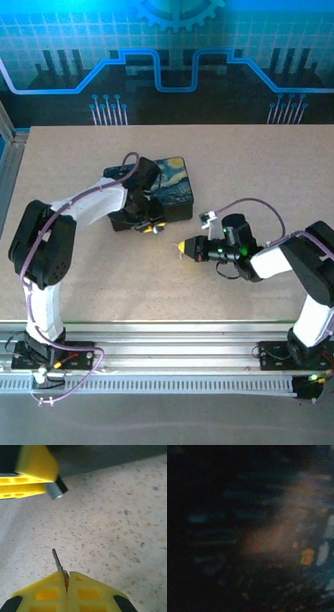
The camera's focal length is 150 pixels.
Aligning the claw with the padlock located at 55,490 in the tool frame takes 10 millimeters left and 43 millimeters up.
